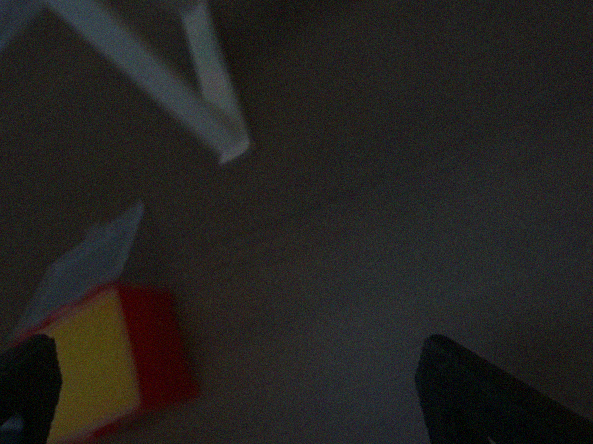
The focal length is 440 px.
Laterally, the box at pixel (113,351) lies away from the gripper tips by 8.4 cm to the left.
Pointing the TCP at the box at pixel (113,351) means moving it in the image down.
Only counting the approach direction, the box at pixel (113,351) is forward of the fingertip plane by 13.2 cm.
